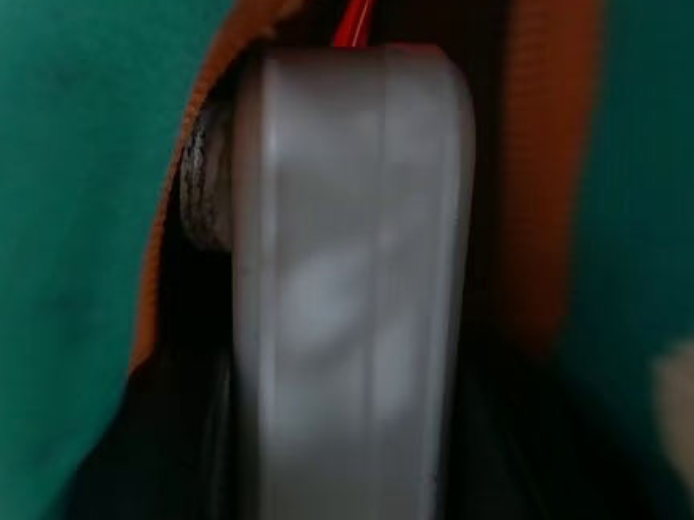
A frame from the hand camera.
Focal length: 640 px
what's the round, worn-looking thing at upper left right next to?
It's next to the long rounded object in the middle, just inside the edging strip.
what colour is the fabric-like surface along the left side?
Green, slightly teal
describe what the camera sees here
A blurry close-up of a long silvery-grey object with rounded corners in front of a dark opening, with orange-brown edging and green material on both sides and a bit of red at the top.
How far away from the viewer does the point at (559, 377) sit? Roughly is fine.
3 inches
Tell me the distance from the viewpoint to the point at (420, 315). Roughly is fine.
3 inches
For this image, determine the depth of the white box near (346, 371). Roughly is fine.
3 inches
